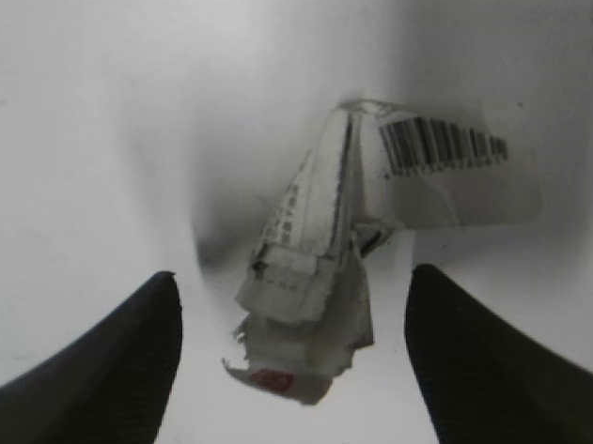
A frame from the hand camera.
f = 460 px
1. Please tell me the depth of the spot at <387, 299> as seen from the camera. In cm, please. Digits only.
14.6
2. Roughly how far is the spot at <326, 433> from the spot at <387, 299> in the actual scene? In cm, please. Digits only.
6.9
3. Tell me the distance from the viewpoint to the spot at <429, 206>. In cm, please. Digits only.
12.9
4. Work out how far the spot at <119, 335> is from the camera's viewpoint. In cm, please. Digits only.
8.6
